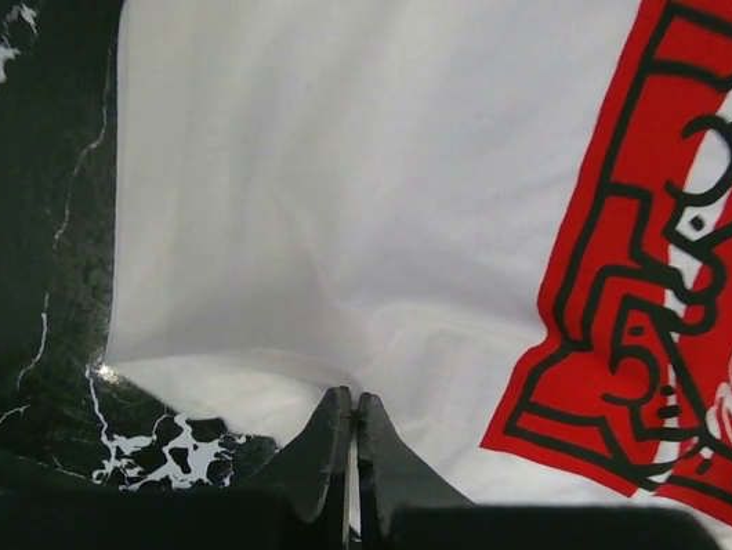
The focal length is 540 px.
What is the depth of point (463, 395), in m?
0.294
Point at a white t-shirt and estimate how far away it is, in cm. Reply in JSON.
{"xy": [507, 217], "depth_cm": 26.6}
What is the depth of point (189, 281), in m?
0.258
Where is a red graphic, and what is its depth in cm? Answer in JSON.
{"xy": [660, 387], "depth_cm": 30.0}
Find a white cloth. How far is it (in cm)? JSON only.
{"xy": [348, 173], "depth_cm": 25.1}
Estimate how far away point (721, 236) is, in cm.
27.8
